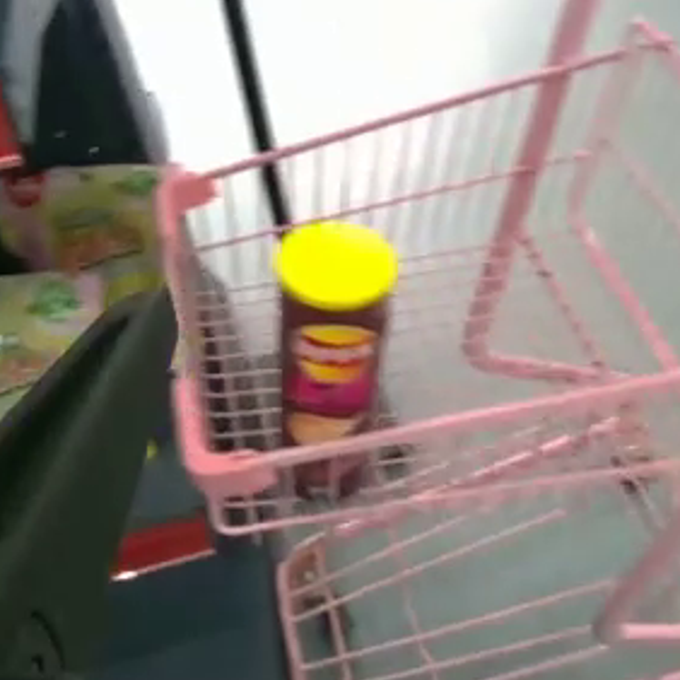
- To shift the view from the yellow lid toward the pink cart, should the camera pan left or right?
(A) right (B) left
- A
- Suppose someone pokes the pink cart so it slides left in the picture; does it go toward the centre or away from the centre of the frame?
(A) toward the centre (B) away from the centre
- A
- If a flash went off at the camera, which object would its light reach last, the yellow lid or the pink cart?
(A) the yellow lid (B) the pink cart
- B
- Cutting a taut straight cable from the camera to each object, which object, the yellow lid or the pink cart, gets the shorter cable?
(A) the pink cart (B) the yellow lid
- B
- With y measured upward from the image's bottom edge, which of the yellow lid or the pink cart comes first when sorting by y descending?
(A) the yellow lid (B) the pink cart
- A
